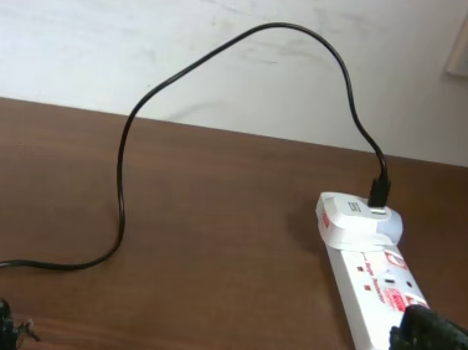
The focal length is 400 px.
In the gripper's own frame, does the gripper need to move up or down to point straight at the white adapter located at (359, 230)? down
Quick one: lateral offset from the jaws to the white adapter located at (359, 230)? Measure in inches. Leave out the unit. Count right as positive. 5.2
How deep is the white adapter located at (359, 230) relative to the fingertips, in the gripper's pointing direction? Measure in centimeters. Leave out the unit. 23.4
